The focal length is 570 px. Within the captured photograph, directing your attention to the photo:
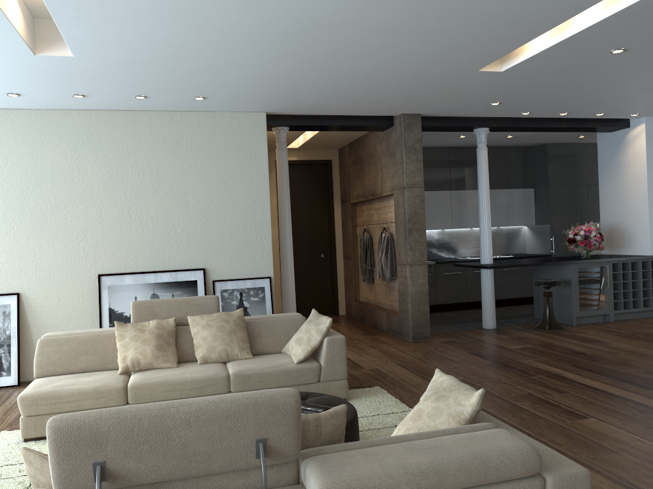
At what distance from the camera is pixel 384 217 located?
27.7ft

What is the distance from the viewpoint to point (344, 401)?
147 inches

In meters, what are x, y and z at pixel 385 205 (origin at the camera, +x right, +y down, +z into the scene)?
(0.87, -0.57, 8.36)

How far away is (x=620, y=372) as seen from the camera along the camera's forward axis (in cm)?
549

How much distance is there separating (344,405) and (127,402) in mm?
2879

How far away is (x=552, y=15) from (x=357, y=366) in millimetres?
3900

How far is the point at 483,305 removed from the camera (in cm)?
821

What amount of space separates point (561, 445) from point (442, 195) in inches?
280

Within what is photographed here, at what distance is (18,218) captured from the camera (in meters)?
6.18

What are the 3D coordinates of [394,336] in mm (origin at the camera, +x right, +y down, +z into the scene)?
(951, 1290, 7917)

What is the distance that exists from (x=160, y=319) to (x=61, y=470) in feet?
11.4

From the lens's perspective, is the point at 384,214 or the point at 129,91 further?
the point at 384,214

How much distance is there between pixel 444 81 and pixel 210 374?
3.71 meters

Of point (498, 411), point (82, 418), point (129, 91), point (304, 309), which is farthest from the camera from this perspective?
point (304, 309)

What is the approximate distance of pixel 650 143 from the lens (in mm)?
8399

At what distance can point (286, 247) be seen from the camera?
738cm

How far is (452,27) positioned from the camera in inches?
169

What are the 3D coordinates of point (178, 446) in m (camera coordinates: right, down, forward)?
(-0.47, 0.64, 1.79)

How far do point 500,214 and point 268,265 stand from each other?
5.63m

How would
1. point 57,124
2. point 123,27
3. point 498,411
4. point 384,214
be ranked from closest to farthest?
1. point 123,27
2. point 498,411
3. point 57,124
4. point 384,214

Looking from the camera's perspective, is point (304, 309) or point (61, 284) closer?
point (61, 284)

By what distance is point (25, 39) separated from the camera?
4.21m
